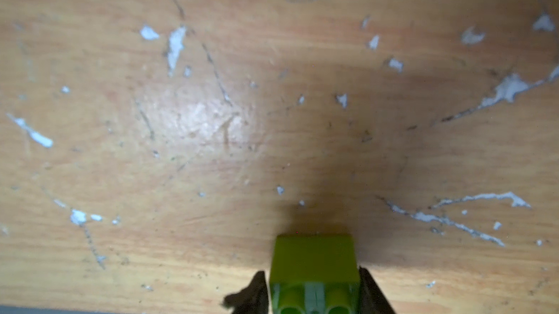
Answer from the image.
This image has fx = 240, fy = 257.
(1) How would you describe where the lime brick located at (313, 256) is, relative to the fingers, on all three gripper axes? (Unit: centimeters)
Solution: right: 0.2 cm; up: 1.3 cm; forward: 0.1 cm
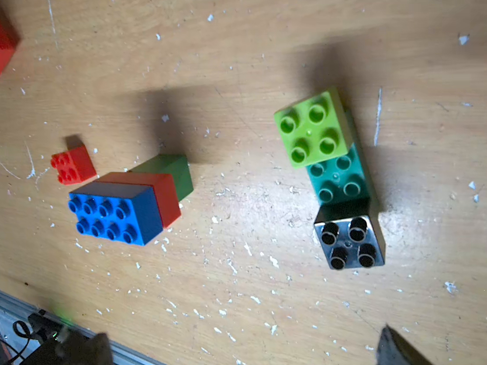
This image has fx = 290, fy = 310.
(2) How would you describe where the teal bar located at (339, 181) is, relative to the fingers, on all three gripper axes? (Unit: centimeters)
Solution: right: 5.9 cm; up: 0.9 cm; forward: 9.3 cm
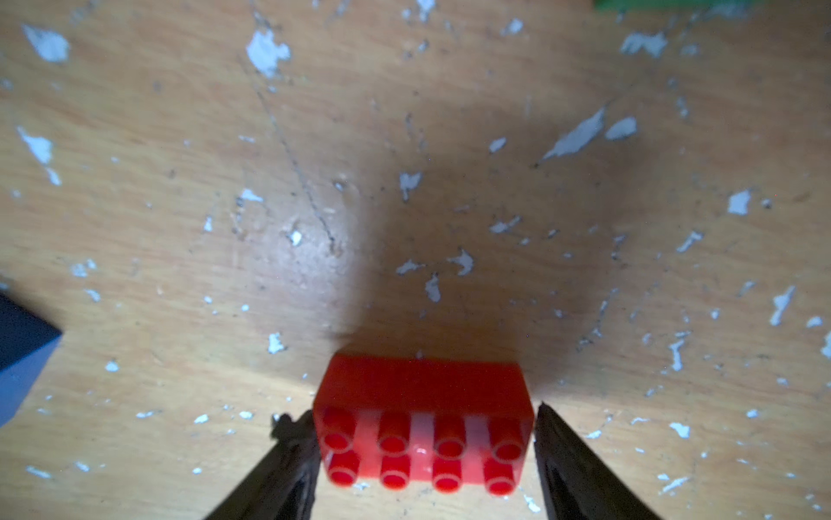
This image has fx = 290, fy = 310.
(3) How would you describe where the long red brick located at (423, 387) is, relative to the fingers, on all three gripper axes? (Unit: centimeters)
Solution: right: 0.0 cm; up: 1.5 cm; forward: 0.1 cm
